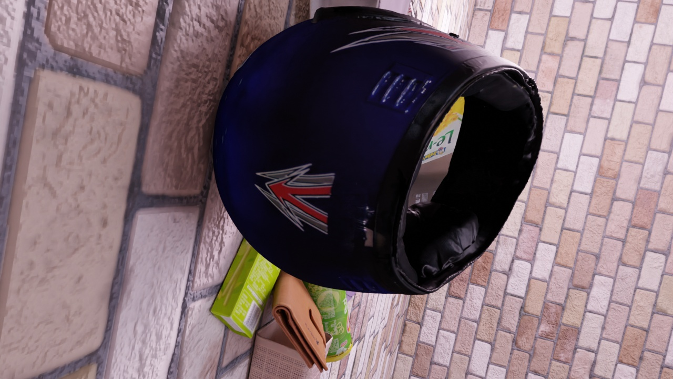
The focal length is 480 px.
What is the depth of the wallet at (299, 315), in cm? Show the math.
Edges: (277, 279), (327, 369)
Actual size ≈ 13.3 cm
Size in the image = √((327 - 277)² + (369 - 279)²) = 103 px
Distance = focal length × actual size / size in the image = 480 × 13.3 / 103 = 62.0 cm
